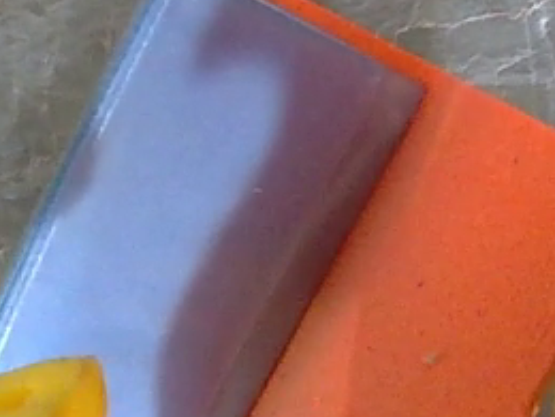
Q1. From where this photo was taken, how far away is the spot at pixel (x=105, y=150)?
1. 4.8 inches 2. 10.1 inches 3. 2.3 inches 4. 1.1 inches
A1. 1

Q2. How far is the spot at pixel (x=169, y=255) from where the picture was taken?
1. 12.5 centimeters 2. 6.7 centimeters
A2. 1

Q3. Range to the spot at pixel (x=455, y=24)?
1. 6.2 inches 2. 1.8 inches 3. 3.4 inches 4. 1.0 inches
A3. 1

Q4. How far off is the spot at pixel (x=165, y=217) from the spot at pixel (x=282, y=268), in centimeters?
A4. 1.9 centimeters

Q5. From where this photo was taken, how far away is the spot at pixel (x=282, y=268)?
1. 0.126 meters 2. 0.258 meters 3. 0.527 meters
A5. 1

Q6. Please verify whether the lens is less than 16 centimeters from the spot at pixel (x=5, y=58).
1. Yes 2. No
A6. 2

